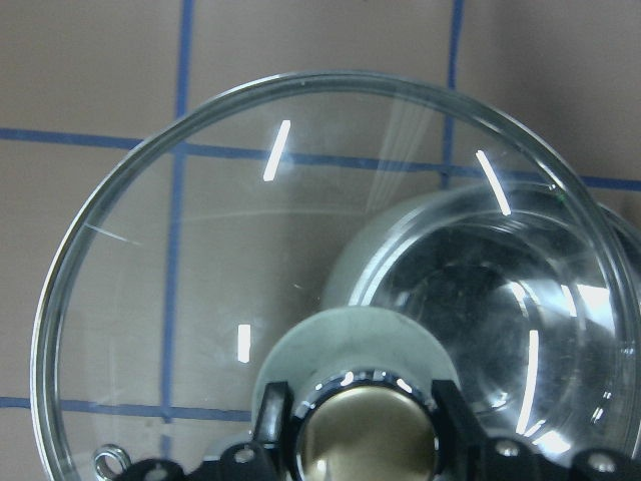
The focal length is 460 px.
larger camera distance the surface at 488,141 or the surface at 516,29 = surface at 516,29
distance from the surface at 488,141 to the surface at 516,29 (inches) = 11.7
the surface at 152,393 z distance from camera (inches) = 16.4
depth of the surface at 179,183 (inches) = 16.3
camera-to-surface at 321,366 distance (inches) = 5.8
larger camera distance the surface at 462,114 or the surface at 95,128 = surface at 95,128
